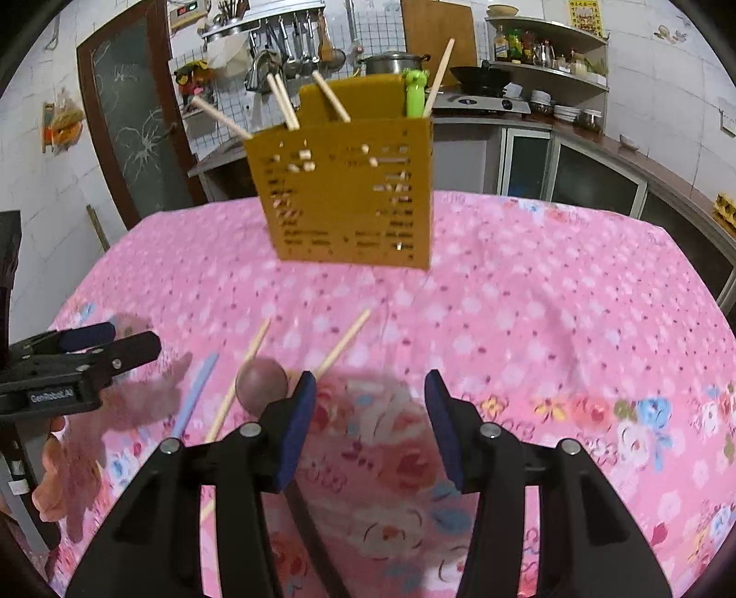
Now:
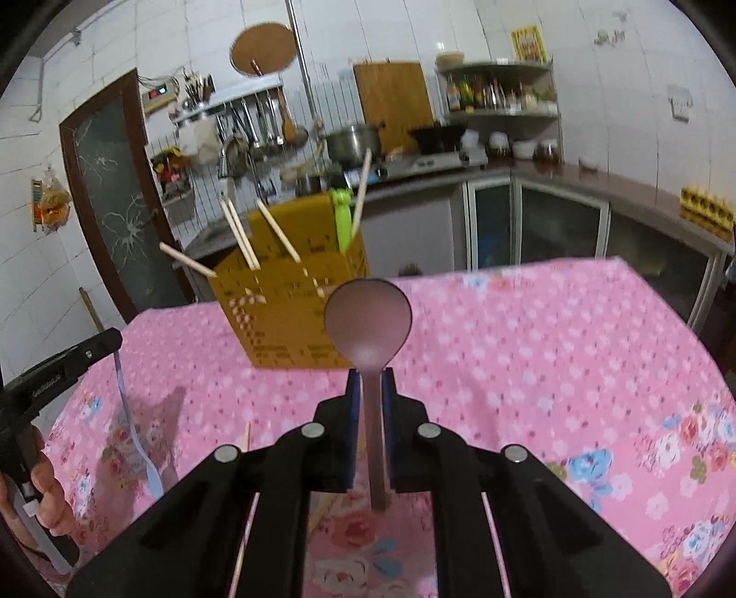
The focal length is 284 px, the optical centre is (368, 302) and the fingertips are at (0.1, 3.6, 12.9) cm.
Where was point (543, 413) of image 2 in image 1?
[612, 346]
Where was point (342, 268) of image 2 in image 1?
[419, 133]
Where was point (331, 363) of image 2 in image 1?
[380, 255]
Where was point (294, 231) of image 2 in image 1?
[352, 105]
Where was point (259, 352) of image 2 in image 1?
[290, 238]
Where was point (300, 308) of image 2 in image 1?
[355, 182]
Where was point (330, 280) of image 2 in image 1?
[401, 147]
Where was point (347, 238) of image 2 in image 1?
[419, 115]
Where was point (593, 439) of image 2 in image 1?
[656, 385]
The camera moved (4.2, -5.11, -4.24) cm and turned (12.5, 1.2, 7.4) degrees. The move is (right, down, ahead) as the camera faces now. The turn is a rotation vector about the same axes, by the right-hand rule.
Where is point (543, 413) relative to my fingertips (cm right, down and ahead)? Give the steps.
Match in image 1: (612, 346)
Lens distortion: too large to triangulate
Estimated depth ~ 19.6 cm
Right of the camera ~ 15.0 cm
Down from the camera ~ 9.6 cm
Offset = (right, down, depth) - fingertips = (15.0, 9.6, 19.6) - (0.1, 3.6, 12.9) = (14.9, 6.0, 6.7) cm
If I closed now, would that point be between the fingertips? no
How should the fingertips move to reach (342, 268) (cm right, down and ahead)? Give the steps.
Match in image 1: (419, 133)
Lens distortion: too large to triangulate
Estimated depth ~ 23.2 cm
Right of the camera = (x - centre x) * depth / focal length = (342 - 368) * 23.2 / 284 = -2.1 cm
Down from the camera = (y - centre y) * depth / focal length = (268 - 302) * 23.2 / 284 = -2.8 cm
Offset = (right, down, depth) - fingertips = (-2.1, -2.8, 23.2) - (0.1, 3.6, 12.9) = (-2.2, -6.4, 10.3) cm
If I closed now, would that point be between the fingertips? no
